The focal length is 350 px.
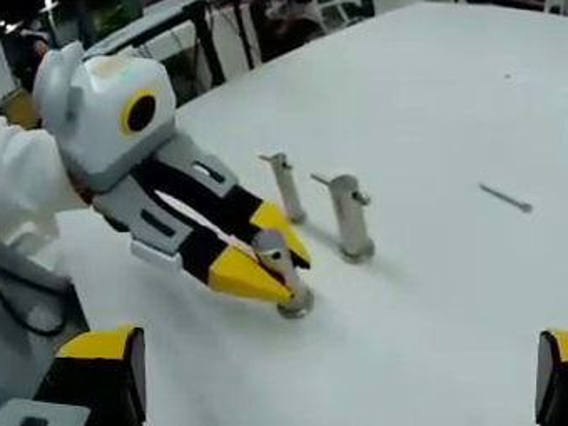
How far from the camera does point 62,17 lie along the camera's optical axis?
380.9cm

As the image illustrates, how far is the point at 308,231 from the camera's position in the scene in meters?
0.294

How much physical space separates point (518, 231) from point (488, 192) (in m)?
0.051

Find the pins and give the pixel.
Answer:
(346, 216)

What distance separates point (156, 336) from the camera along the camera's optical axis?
24.8 cm

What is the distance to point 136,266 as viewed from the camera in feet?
1.037

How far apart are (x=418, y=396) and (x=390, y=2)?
3.633 m

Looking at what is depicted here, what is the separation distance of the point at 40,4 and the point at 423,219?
575.7 centimetres

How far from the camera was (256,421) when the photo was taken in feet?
0.597

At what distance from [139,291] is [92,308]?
0.053m

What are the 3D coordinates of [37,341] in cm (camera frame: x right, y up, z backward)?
(-21.3, -11.3, -23.9)

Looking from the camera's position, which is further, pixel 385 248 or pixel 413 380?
pixel 385 248

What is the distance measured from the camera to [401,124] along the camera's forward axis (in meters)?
0.386

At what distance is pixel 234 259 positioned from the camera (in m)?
0.198

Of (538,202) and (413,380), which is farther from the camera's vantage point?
(538,202)

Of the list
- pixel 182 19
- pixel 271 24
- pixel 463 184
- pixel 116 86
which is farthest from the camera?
pixel 271 24

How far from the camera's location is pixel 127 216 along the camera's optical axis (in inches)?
7.72

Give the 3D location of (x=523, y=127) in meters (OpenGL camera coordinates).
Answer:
(0.261, 0.090, -0.321)
